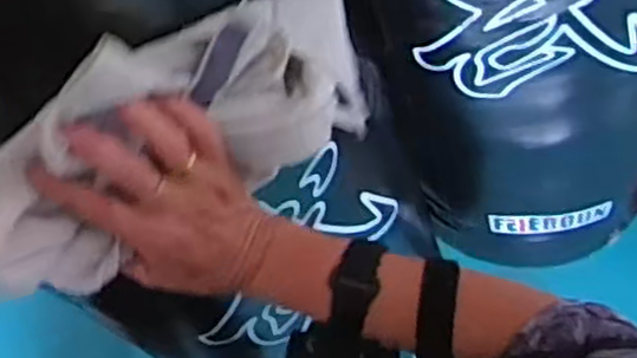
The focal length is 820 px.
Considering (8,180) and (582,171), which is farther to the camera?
(582,171)

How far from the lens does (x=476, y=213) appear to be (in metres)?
1.312

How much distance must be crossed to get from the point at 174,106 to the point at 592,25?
1.852ft

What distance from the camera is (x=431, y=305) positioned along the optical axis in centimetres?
49.3

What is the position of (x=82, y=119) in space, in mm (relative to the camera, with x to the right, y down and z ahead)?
(-127, -32, 429)

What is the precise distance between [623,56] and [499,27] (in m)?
0.166

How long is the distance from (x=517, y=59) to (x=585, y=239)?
54.8cm

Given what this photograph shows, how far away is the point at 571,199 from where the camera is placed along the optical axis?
1300mm

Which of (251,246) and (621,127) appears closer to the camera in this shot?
(251,246)

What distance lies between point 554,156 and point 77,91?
91.4 centimetres

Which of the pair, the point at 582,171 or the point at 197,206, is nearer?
the point at 197,206

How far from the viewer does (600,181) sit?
131.6 centimetres

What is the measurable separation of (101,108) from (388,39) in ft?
1.786

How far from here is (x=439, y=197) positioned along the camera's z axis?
1299 millimetres

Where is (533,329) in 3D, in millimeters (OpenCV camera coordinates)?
(116, 83, 470)

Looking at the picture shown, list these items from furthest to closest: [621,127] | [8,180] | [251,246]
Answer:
[621,127]
[251,246]
[8,180]

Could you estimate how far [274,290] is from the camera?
0.511m

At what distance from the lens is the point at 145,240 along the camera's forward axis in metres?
0.478

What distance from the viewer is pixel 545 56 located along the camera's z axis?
914 mm

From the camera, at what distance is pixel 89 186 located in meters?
0.468

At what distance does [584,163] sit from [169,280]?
884 millimetres

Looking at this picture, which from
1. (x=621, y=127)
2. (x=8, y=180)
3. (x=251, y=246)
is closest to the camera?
(x=8, y=180)

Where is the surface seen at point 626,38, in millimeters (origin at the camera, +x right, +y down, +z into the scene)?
(317, -146, 915)
